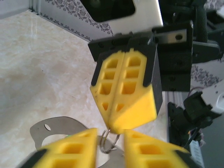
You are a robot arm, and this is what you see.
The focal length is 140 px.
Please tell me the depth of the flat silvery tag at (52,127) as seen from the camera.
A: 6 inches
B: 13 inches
B
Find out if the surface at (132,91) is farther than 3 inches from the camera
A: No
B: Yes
B
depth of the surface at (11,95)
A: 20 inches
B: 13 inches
B
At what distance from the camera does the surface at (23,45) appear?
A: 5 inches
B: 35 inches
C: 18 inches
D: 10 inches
C
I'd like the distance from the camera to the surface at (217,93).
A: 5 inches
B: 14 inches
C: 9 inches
B
